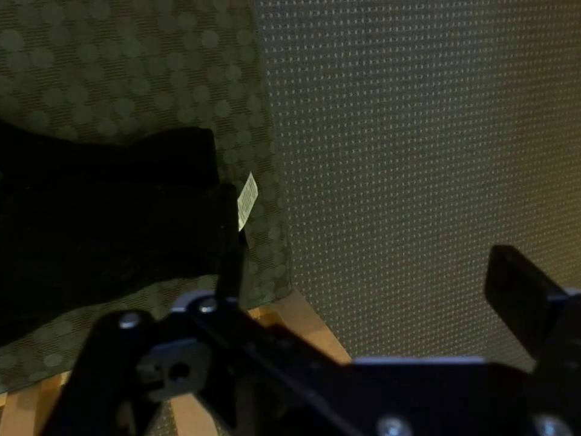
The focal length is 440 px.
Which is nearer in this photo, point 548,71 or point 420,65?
point 420,65

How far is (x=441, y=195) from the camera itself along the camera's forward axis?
137.5cm

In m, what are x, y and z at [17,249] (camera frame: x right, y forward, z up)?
(-0.169, 0.275, -0.020)

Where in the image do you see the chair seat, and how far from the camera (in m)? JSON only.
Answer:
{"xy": [140, 66], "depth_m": 0.334}

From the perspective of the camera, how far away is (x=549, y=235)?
1625 millimetres

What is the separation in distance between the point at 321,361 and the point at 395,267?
134.7cm

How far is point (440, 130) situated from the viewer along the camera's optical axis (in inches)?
51.29

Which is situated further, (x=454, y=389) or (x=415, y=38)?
(x=415, y=38)

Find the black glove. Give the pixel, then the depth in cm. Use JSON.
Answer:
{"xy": [97, 236], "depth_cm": 29.8}

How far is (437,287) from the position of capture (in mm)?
1482

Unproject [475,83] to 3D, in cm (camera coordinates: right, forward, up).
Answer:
(54.2, 130.4, 39.3)

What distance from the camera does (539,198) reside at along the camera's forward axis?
1.55 m

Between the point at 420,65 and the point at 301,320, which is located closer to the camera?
the point at 301,320

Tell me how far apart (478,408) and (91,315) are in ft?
1.16

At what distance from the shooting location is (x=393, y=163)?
127.3 centimetres

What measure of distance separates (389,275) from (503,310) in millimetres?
1270

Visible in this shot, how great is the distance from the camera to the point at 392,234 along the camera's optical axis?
1.35 metres

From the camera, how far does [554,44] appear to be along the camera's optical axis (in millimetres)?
1377

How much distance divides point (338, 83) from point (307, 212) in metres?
0.34
